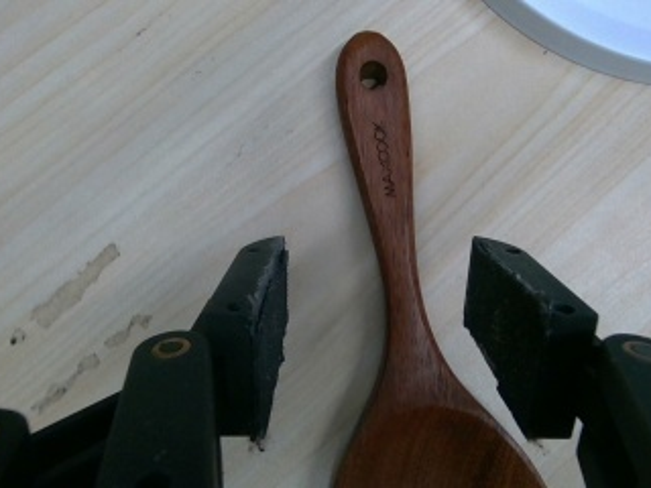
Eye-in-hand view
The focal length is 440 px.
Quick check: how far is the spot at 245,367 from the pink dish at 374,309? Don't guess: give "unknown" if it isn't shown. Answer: unknown
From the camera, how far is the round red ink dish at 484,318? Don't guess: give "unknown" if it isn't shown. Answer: unknown
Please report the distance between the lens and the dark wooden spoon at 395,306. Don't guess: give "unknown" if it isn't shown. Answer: 5.7 inches.
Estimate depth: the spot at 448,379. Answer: 5.6 inches.
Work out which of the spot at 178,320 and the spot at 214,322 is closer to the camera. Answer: The spot at 214,322.
